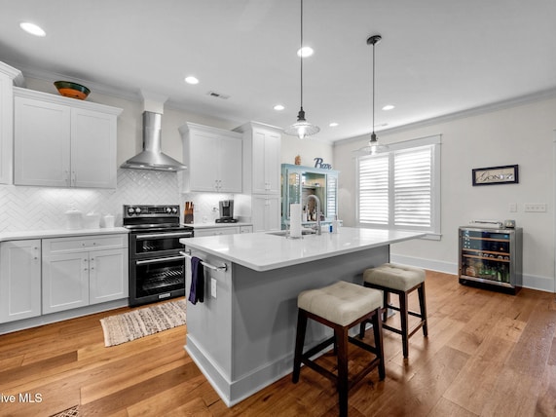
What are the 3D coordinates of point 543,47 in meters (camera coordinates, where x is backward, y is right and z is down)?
(-2.74, 2.61, -1.59)

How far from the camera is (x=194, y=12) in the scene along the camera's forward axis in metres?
2.11

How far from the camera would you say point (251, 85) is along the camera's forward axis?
3.45 meters

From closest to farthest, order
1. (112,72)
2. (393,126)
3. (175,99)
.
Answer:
1. (112,72)
2. (175,99)
3. (393,126)

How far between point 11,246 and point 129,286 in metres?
1.19

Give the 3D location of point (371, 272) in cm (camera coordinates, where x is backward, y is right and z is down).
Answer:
(-240, 83, 57)

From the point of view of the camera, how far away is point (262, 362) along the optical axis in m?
1.82

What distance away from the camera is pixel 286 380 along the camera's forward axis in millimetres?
1877

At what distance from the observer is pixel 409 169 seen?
528 cm

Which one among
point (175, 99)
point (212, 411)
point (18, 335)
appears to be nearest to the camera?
point (212, 411)

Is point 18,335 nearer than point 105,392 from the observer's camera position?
No

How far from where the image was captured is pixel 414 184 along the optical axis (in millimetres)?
5214

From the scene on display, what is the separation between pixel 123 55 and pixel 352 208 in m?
5.17

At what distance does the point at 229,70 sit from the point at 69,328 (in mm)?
3261

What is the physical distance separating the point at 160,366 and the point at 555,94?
18.9 ft

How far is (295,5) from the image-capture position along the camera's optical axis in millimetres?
2065

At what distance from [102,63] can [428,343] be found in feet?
14.3

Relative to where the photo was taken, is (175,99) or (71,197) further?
(175,99)

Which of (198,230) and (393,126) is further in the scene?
(393,126)

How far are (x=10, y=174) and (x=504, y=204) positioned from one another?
21.1 ft

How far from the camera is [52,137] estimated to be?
2832 mm

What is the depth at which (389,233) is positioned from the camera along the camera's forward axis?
2.76 m

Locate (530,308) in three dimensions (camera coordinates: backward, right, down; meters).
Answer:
(-3.29, 2.99, 1.19)
